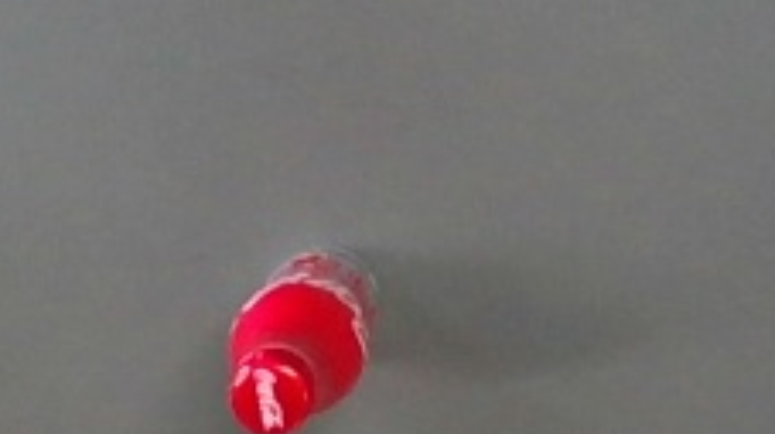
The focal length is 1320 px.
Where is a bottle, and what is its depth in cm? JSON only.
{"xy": [298, 343], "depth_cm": 47.1}
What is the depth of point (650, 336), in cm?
61.4
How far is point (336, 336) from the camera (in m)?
0.49
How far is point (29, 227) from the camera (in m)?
0.60
